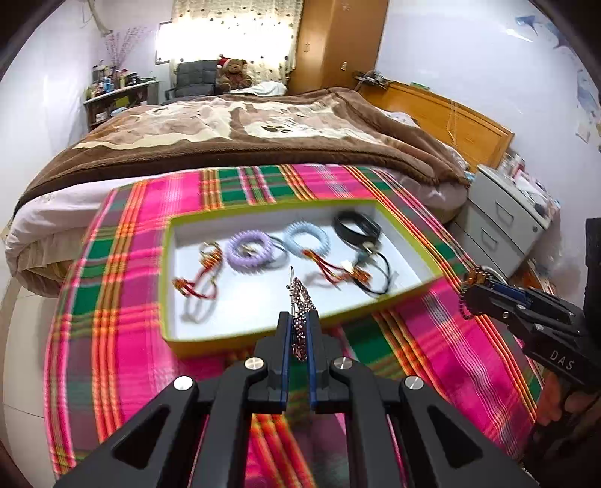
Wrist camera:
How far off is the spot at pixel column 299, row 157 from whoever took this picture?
20.9 inches

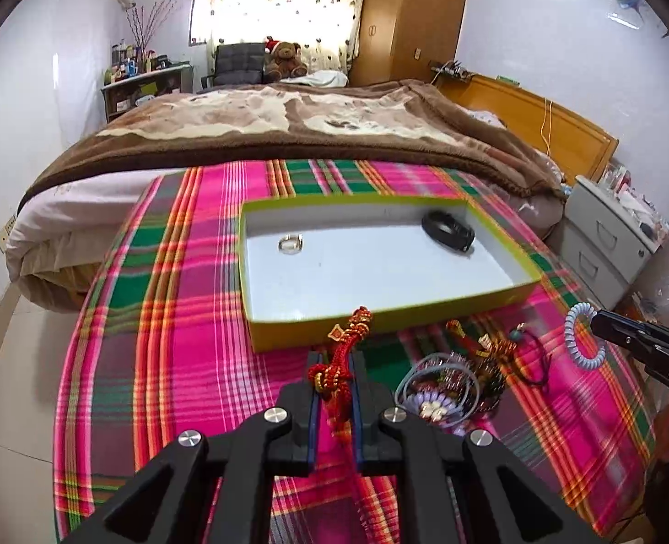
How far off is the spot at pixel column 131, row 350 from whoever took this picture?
6.3 inches

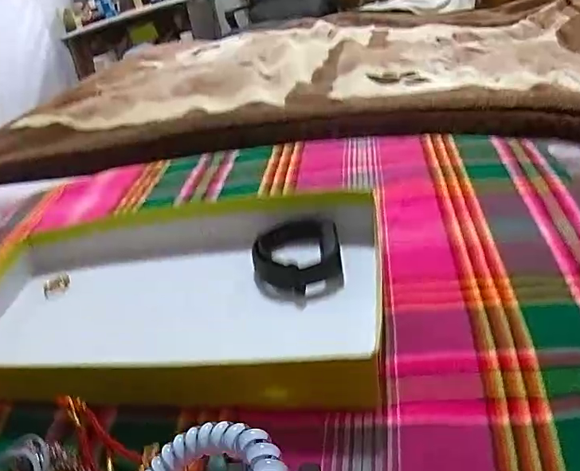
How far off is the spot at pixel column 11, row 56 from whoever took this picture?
75.2 inches

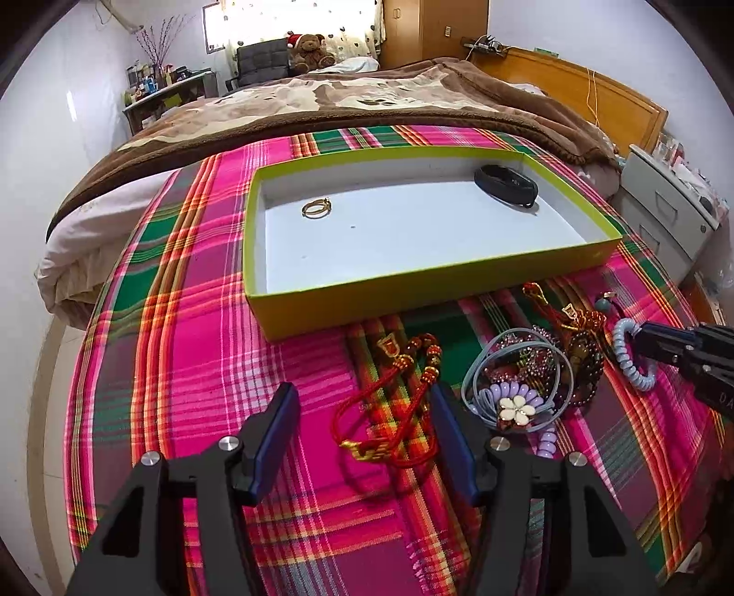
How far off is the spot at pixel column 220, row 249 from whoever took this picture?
7.3 inches

